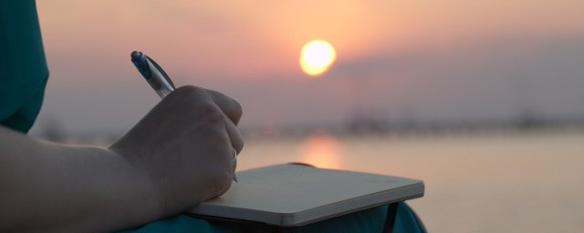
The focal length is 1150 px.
Looking at this photo, what's the depth of the white notebook at (304, 195) (cm)? No need to be exact. Return JSON.
Answer:
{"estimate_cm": 88}
If I'm looking through this camera, how far away is the pen at (159, 81) (cm)? No need to be exact. Return JSON.
Answer:
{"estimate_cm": 91}
Which object is longer along its longest side, the pen at (159, 81) or the white notebook at (304, 195)? Return JSON.
Answer:
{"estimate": "white notebook"}
